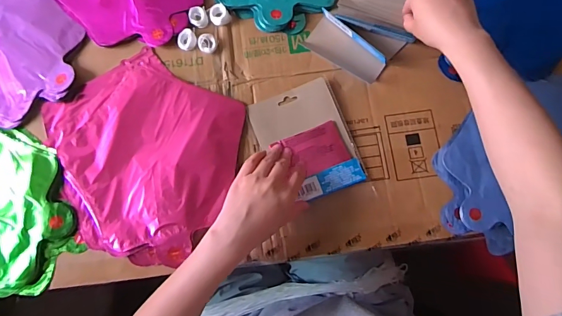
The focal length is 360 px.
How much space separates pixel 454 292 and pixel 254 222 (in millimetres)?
796

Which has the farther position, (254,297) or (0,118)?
(254,297)

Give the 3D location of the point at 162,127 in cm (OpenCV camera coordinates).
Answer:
(-16.0, -4.1, 48.7)

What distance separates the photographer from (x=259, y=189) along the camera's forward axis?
410 mm

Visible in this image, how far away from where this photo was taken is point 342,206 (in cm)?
47.3

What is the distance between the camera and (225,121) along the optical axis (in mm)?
481

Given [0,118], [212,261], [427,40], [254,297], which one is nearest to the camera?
[212,261]

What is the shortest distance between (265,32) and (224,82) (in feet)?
0.32

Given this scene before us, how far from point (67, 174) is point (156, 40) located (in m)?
0.22

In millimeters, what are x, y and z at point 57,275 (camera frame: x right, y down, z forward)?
(-285, 150, 460)

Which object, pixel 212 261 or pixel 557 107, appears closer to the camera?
pixel 212 261

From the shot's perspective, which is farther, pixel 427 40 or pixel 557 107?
pixel 557 107

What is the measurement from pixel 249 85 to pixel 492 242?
15.13 inches

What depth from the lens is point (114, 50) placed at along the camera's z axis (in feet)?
1.71

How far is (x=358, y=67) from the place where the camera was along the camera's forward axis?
1.683 feet

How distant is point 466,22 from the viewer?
0.41 metres

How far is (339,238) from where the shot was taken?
46.9 centimetres

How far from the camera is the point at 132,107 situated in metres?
0.49

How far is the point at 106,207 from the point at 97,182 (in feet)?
0.12

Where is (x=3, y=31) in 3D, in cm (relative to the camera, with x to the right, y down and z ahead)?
(-40.5, -18.5, 52.8)

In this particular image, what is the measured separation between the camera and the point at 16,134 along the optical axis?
1.598 ft

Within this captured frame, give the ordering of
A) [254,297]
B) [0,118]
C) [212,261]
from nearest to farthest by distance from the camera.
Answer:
[212,261] < [0,118] < [254,297]

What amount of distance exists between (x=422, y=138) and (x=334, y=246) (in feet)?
0.62
